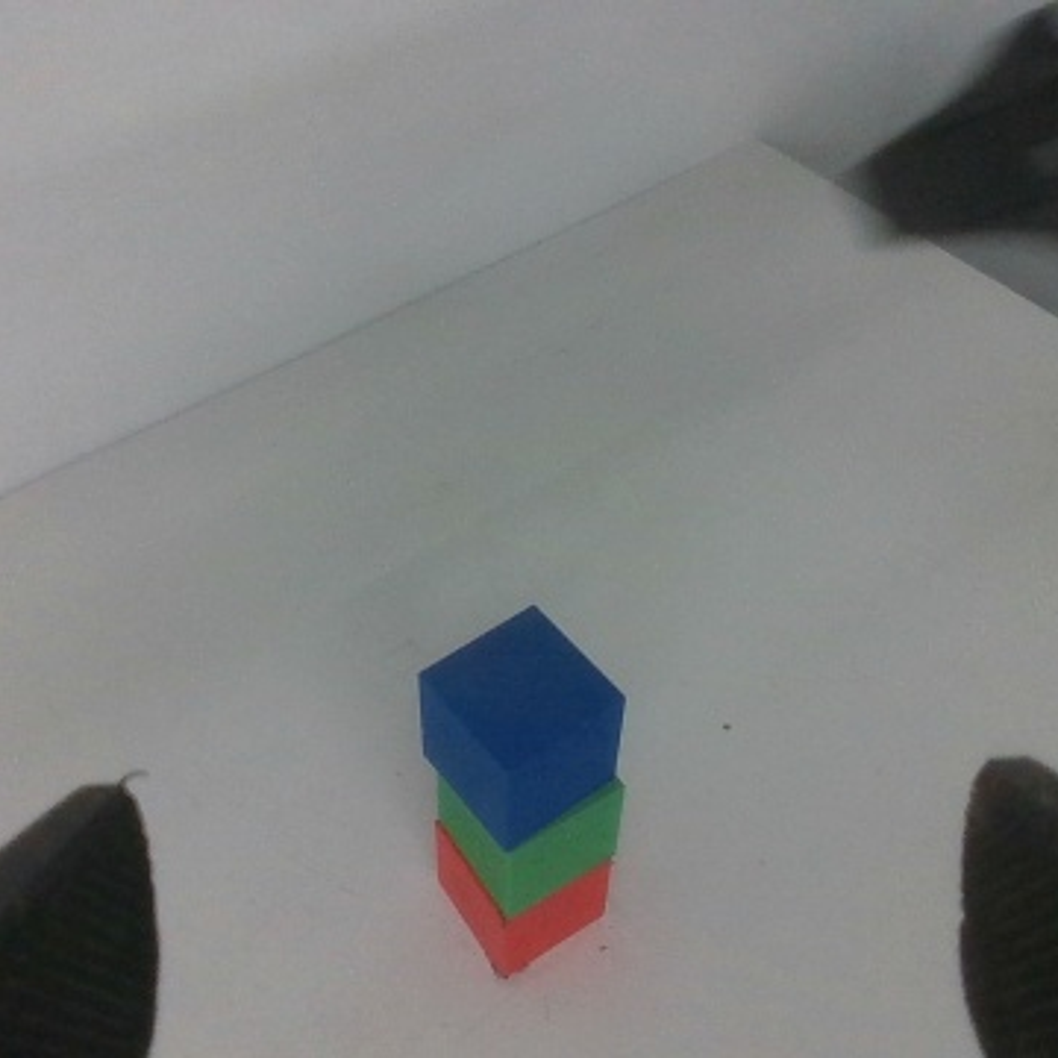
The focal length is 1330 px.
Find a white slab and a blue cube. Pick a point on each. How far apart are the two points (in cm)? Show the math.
White slab: at (903, 545), depth ~ 66.6 cm
Blue cube: at (524, 709), depth ~ 43.5 cm
Difference across the image ~ 19.6 cm
Depth difference = 66.6 - 43.5 = 23.1 cm
Straight-line distance = sqrt(difference across the image**2 + depth difference**2) = sqrt(19.6**2 + 23.1**2) = 30.3 cm
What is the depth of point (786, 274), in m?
0.805
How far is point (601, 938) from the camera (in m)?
0.538
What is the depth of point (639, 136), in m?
0.854
